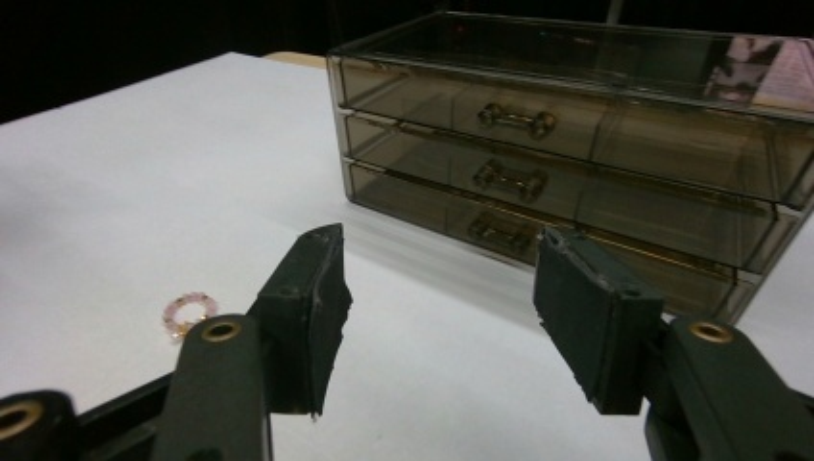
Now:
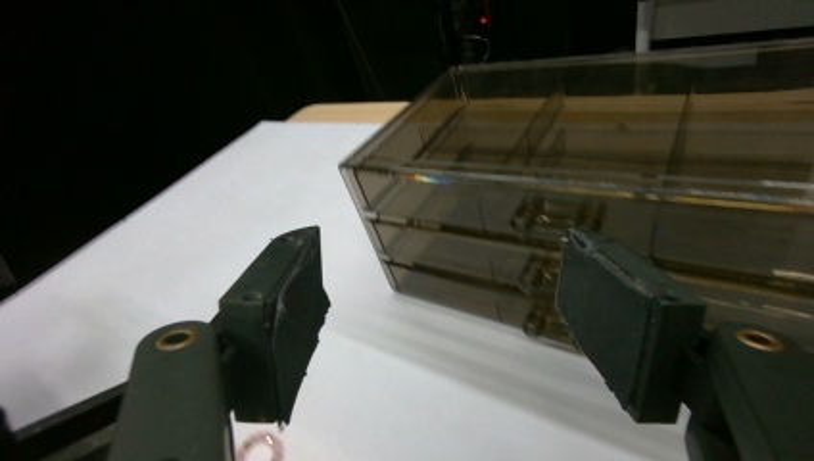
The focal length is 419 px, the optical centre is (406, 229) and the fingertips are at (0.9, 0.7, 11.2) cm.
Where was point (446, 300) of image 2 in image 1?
[398, 212]
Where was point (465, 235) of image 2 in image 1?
[432, 135]
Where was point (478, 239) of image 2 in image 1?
[444, 141]
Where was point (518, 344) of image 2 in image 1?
[457, 251]
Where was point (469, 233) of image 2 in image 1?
[436, 131]
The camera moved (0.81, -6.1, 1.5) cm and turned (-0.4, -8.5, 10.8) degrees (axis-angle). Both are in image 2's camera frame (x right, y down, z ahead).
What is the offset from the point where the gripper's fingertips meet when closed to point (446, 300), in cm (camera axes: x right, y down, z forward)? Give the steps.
In image 1: (398, 212)
Lens distortion: small
Without the rotation = (398, 212) rotated by (0.4, 8.5, -10.8) degrees = (457, 205)
Shift in y = 205 − 300 = -95 px
Pixels from centre = 205 − 229 = -24 px
Depth = (focal length × move down − pixels from centre × move ahead) / shift = (419 × (-6.1) − (-24) × 1.5) / (-95) = (-2555.9 − (-36)) / (-95) = -2519.9 / (-95) = 26.5 cm
Right of the camera = (x − centre x) × depth / focal length = (446 − 406) × 26.5 / 419 = 2.5 cm
Down from the camera = (y − centre y) × depth / focal length = (300 − 229) × 26.5 / 419 = 4.5 cm
From the fingertips = (right, down, depth) − fingertips = (2.5, 4.5, 26.5) − (0.9, 0.7, 11.2) = (1.6, 3.8, 15.3) cm
Between the fingers? no
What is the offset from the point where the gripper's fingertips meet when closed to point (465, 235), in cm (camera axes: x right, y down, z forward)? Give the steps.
In image 1: (432, 135)
Lens distortion: small
Without the rotation = (432, 135) rotated by (0.4, 8.5, -10.8) degrees = (476, 121)
Shift in y = 121 − 235 = -114 px
Pixels from centre = 121 − 229 = -108 px
Depth = (focal length × move down − pixels from centre × move ahead) / shift = (419 × (-6.1) − (-108) × 1.5) / (-114) = (-2555.9 − (-162)) / (-114) = -2393.9 / (-114) = 21.0 cm
Right of the camera = (x − centre x) × depth / focal length = (465 − 406) × 21.0 / 419 = 3.0 cm
Down from the camera = (y − centre y) × depth / focal length = (235 − 229) × 21.0 / 419 = 0.3 cm
From the fingertips = (right, down, depth) − fingertips = (3.0, 0.3, 21.0) − (0.9, 0.7, 11.2) = (2.1, -0.4, 9.8) cm
Between the fingers? no
